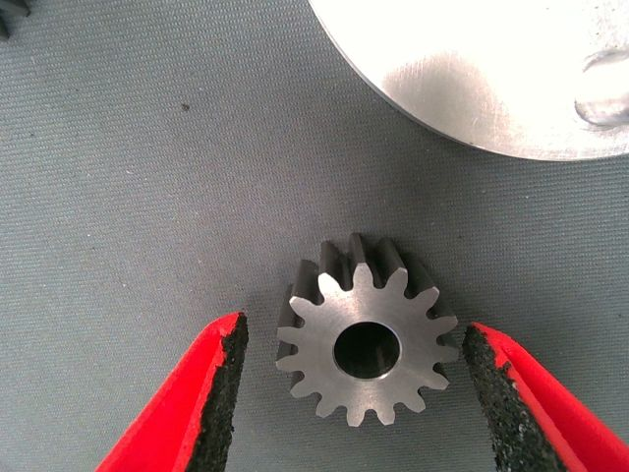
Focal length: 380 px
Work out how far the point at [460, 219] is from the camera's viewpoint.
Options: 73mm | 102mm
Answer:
102mm
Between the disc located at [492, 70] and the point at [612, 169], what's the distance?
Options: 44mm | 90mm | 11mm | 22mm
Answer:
44mm
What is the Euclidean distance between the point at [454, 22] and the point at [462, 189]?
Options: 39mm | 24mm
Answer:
39mm
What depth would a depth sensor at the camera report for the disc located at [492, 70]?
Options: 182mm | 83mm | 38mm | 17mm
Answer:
83mm
